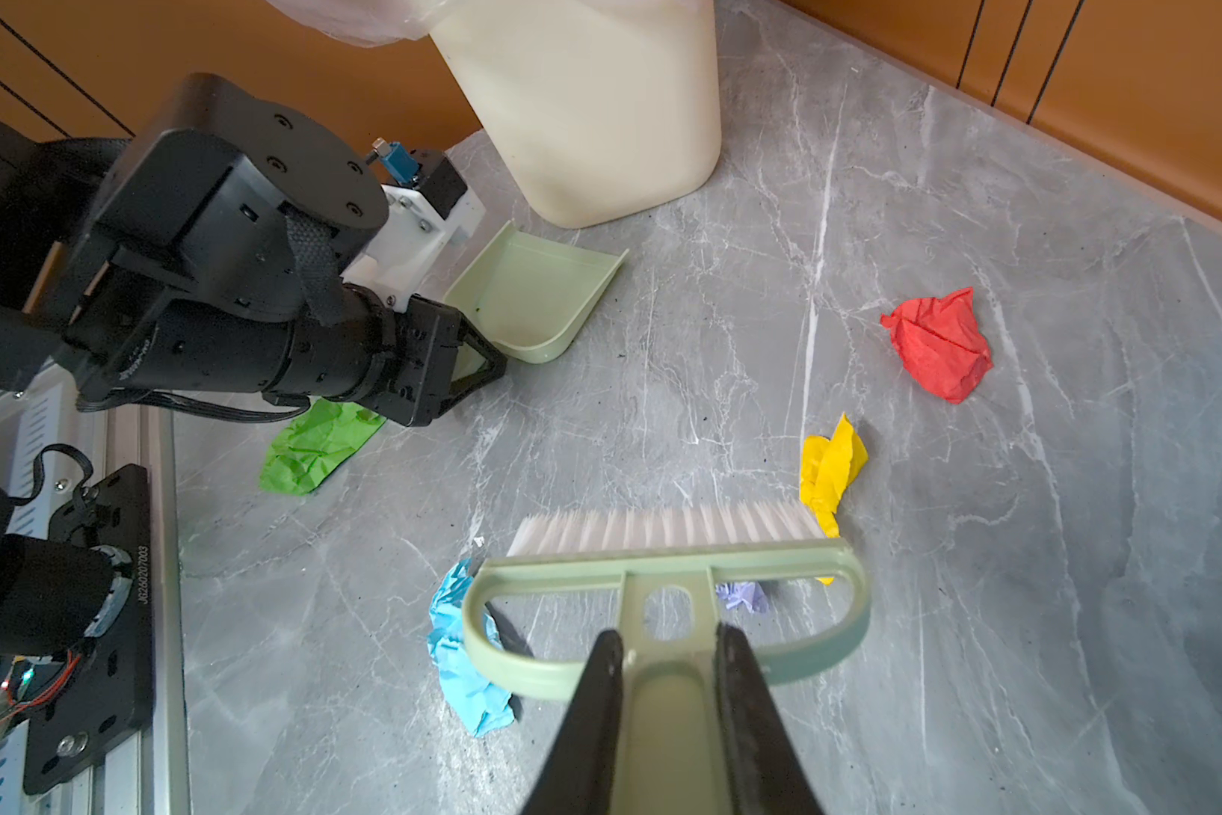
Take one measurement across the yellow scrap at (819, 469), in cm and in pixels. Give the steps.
Actual size ≈ 3.2 cm
Edges: (801, 462), (853, 482)
Size in pixels = sqrt((853 - 801)^2 + (482 - 462)^2) = 56 px
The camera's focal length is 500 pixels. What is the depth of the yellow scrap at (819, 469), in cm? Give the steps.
Depth = focal length * actual size / size in pixels = 500 * 3.2 / 56 = 28.6 cm
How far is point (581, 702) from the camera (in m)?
0.068
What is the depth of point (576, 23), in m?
0.305
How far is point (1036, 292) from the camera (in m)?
0.337
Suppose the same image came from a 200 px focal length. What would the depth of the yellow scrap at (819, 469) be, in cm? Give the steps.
Depth = focal length * actual size / size in pixels = 200 * 3.2 / 56 = 11.4 cm
